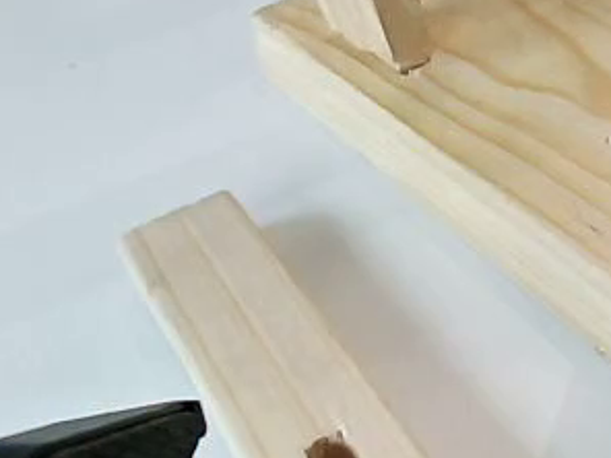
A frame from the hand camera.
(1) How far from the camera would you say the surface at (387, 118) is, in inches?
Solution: 8.4in
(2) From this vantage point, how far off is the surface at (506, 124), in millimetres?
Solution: 201mm
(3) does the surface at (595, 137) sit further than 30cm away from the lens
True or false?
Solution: false
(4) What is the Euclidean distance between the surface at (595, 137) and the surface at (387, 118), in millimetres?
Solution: 66mm
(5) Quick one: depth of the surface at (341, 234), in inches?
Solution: 8.9in
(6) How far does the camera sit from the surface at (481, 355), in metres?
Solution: 0.176m
